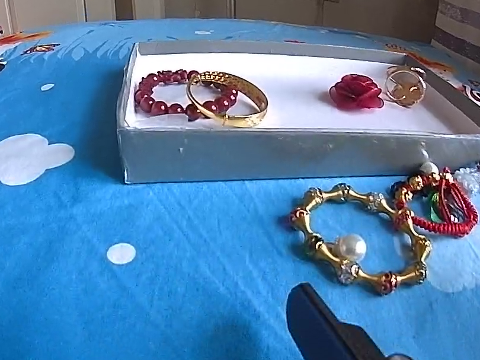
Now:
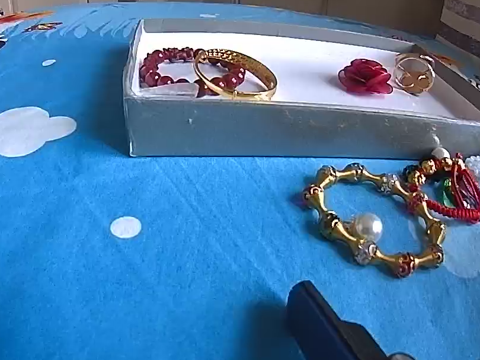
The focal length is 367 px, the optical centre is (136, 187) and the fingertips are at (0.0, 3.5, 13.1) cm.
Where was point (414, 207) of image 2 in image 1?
[400, 224]
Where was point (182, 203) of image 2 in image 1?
[174, 229]
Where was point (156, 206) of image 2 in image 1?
[149, 232]
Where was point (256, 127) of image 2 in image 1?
[246, 152]
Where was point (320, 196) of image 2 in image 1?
[305, 219]
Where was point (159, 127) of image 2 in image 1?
[152, 155]
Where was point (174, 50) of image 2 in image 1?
[168, 73]
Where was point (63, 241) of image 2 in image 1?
[63, 268]
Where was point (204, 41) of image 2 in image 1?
[197, 63]
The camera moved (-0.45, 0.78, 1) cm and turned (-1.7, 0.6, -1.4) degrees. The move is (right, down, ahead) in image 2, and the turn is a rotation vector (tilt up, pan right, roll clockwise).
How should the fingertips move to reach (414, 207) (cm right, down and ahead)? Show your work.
Match in image 1: (400, 224)
Lens distortion: too large to triangulate
Depth: about 14.0 cm
Right of the camera: about 13.5 cm
Down from the camera: about 0.9 cm
From the fingertips = (right, down, depth) - fingertips = (13.5, 0.9, 14.0) - (0.0, 3.5, 13.1) = (13.5, -2.6, 0.9) cm
Would the fingertips close on that exact spot? no
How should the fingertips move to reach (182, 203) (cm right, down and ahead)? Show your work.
Match in image 1: (174, 229)
Lens distortion: small
With the camera's turn undone = (174, 229) rotated by (1.7, -0.6, 1.4) degrees = (169, 219)
Shift in y = 219 - 203 = 16 px
Pixels from centre = 219 - 187 = 32 px
Depth = (focal length * move down - pixels from centre * move ahead) / shift = (367 * 0.78 - 32 * 1) / 16 = (286.26 - 32) / 16 = 254.26 / 16 = 15.9 cm
Right of the camera = (x - centre x) * depth / focal length = (182 - 136) * 15.9 / 367 = 2.0 cm
Down from the camera = (y - centre y) * depth / focal length = (203 - 187) * 15.9 / 367 = 0.7 cm
From the fingertips = (right, down, depth) - fingertips = (2.0, 0.7, 15.9) - (0.0, 3.5, 13.1) = (2.0, -2.8, 2.8) cm
Would the fingertips close on that exact spot? no
